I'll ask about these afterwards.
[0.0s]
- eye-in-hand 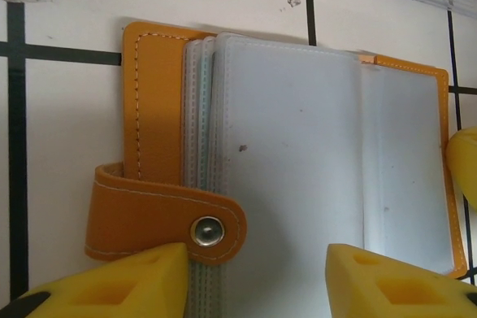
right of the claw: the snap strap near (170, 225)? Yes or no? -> No.
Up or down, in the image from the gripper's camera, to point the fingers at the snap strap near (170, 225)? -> Needs to go up.
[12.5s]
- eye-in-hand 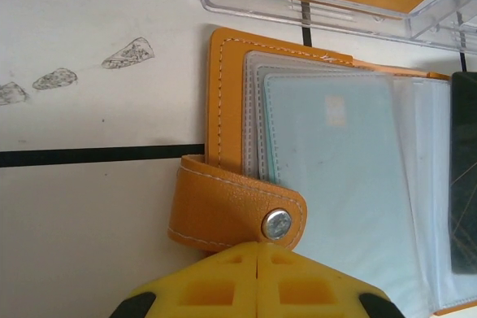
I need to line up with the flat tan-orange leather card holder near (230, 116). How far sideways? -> Maybe 0.8 cm left.
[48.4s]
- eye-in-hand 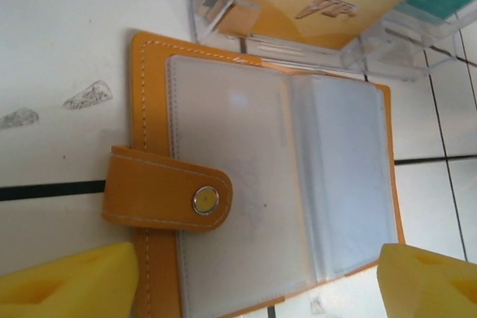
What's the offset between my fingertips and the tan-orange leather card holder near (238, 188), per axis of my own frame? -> To get to the tan-orange leather card holder near (238, 188): 0.7 cm left, 0.2 cm up and 3.3 cm forward.
